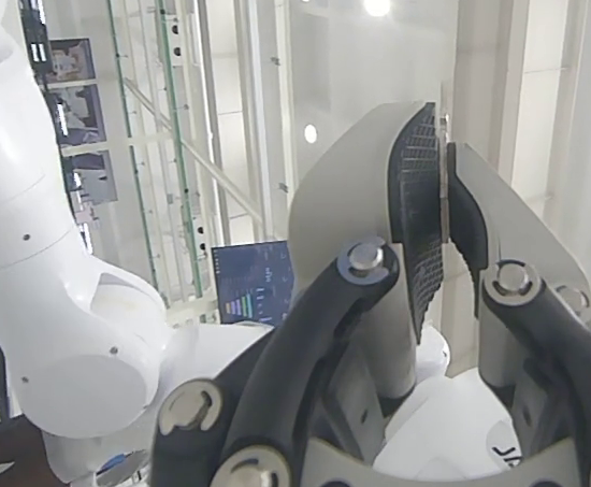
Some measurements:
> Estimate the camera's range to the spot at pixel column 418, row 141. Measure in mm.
Its depth is about 112mm.
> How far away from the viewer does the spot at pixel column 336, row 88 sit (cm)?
Looks like 541.2cm.
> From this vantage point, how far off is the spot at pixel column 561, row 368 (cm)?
7.3cm from the camera.
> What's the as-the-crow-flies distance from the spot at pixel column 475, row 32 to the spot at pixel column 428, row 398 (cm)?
It comes to 494.8cm.
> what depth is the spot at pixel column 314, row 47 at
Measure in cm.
About 520.5cm from the camera.
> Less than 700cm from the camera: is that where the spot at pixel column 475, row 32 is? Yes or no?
yes
